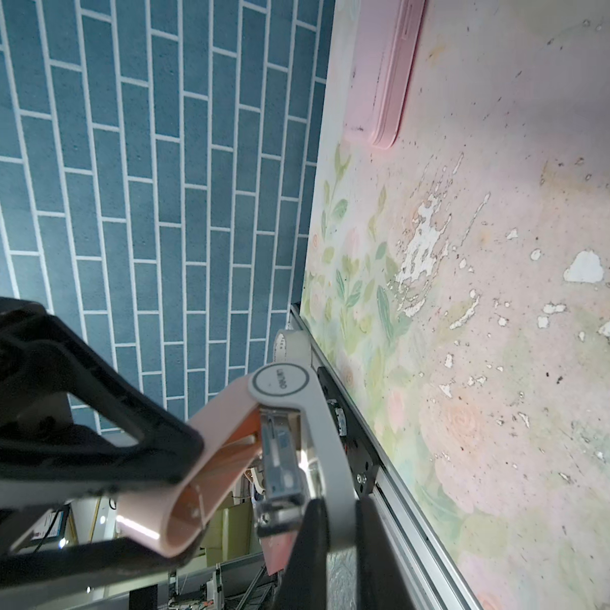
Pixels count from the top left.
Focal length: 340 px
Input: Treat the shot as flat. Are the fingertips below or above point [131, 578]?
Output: above
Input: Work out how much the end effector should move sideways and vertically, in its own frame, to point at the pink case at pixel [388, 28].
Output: 5.3 cm to the right, 17.1 cm up
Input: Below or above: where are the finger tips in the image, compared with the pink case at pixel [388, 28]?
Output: below
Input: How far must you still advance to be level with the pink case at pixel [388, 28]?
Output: 34.2 cm
